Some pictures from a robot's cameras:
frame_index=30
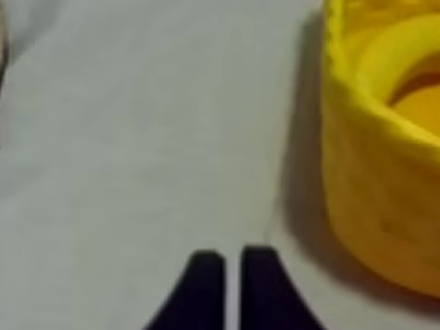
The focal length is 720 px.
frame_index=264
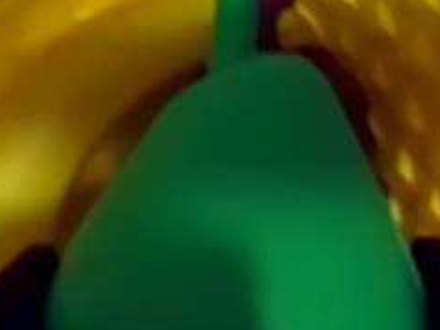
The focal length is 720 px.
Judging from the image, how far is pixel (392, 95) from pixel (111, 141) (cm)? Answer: 8.6
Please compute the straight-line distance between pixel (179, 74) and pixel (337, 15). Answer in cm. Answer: 5.2
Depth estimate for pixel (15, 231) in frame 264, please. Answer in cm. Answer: 20.3
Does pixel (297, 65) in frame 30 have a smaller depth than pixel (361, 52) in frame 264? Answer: No.
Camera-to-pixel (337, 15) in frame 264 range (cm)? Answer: 21.4
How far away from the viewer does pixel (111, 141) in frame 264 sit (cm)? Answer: 21.0
